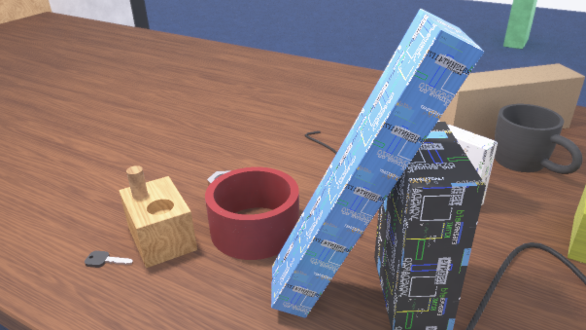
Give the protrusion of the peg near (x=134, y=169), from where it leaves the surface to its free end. 3 cm
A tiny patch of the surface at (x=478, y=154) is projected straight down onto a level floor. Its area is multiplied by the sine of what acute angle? 0°
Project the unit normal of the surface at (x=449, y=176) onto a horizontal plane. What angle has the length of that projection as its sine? 0°
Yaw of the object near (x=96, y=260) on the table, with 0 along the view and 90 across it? 80°
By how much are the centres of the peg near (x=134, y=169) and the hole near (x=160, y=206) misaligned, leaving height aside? 3 cm
